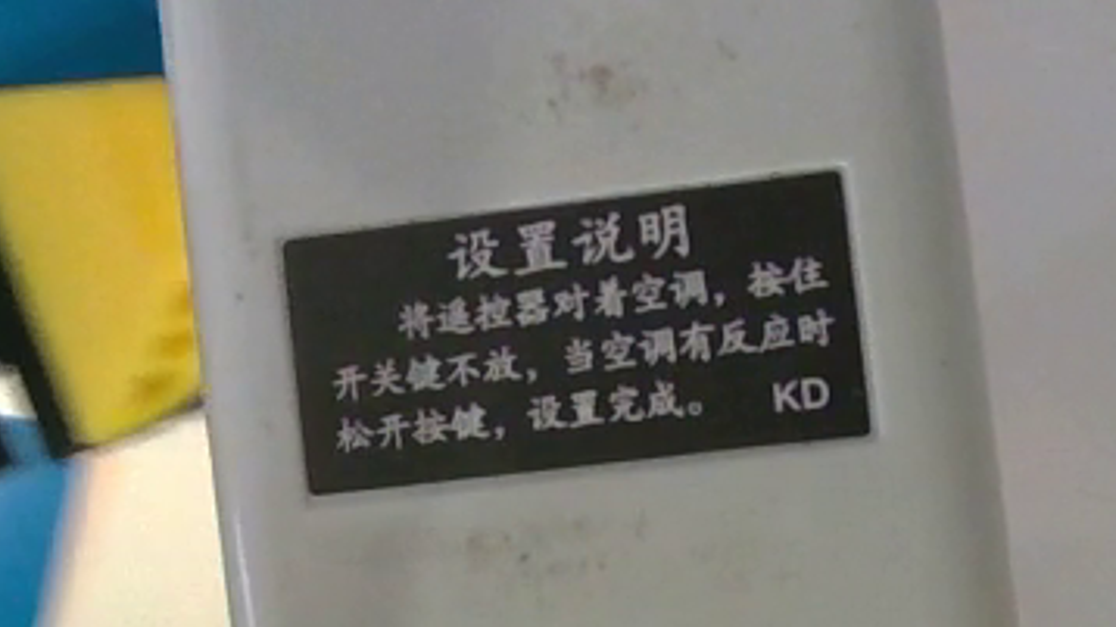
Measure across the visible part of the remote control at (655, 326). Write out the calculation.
Actual span ≈ 5.0 cm
Opposite edges: (207, 369), (974, 296)
Span in the image = sqrt((974 - 207)^2 + (369 - 296)^2) = 770 px
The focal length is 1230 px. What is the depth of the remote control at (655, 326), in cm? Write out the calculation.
Distance = focal length * actual span / span in the image = 1230 * 5.0 / 770 = 8.0 cm
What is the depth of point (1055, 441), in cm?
24.7
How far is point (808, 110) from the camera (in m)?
0.078
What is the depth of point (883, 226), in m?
0.078
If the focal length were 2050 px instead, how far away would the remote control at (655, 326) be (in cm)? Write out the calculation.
Distance = focal length * actual span / span in the image = 2050 * 5.0 / 770 = 13.3 cm
